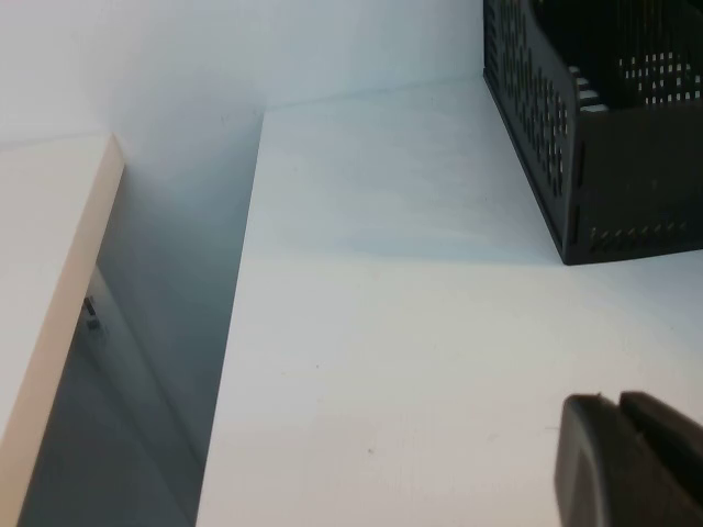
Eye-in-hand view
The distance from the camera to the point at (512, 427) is 31.4 cm.
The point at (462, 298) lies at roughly 38.1 cm from the camera.
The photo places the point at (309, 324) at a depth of 38.2 cm.
